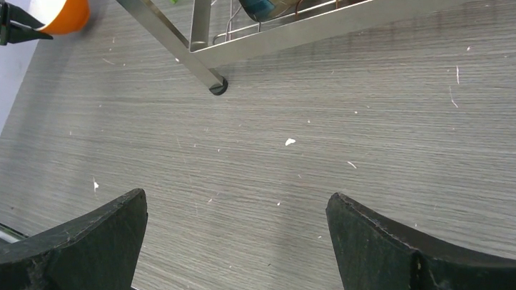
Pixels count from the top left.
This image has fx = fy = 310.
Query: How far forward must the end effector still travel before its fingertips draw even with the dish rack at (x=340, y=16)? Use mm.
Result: 160 millimeters
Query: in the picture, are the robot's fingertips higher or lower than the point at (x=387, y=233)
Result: higher
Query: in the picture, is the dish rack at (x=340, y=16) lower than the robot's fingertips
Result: no
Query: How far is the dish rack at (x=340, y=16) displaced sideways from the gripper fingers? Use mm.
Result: 80 millimeters right
